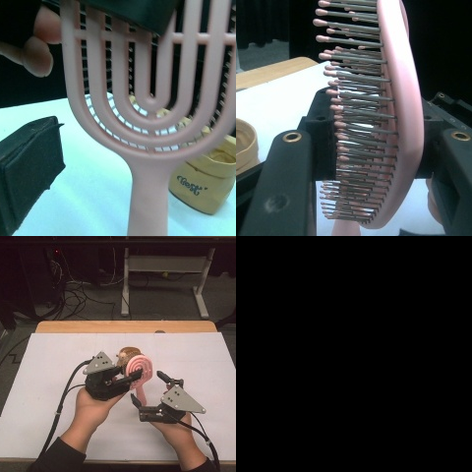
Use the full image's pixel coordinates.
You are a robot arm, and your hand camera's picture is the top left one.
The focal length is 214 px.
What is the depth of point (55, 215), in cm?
22.7
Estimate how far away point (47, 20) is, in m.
0.092
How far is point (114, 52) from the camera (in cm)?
7.0
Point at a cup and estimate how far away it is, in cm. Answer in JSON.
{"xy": [208, 179], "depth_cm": 23.9}
